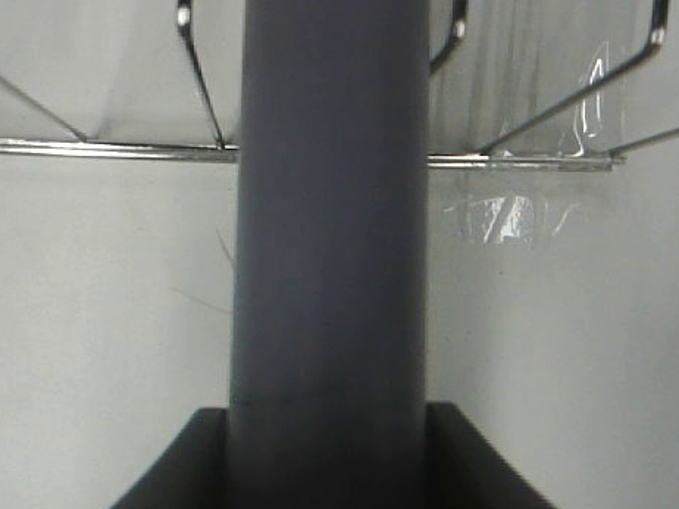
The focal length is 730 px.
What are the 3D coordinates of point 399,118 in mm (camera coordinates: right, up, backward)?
(8, 19, -103)

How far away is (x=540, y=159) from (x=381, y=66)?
0.129 m

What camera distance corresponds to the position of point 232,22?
8.23 inches

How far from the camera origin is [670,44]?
221mm

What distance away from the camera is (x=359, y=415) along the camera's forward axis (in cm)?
9.7

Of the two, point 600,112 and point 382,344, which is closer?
point 382,344

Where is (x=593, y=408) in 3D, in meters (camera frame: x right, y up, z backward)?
(0.076, -0.046, -0.224)

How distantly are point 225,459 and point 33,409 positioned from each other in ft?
0.420

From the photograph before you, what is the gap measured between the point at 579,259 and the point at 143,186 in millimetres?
130

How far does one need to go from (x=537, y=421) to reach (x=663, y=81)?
107 millimetres

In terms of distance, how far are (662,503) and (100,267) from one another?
183mm

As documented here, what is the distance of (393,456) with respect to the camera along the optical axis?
0.098m

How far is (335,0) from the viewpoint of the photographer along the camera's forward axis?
101mm

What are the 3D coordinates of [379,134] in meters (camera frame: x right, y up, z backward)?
(0.006, 0.016, -0.101)

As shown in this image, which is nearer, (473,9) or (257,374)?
(257,374)

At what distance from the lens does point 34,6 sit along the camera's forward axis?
204mm

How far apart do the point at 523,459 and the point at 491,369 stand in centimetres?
2.9

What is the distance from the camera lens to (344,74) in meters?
0.101

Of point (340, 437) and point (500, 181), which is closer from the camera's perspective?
point (340, 437)

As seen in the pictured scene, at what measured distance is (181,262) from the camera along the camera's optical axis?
21.1cm

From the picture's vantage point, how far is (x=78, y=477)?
0.211m
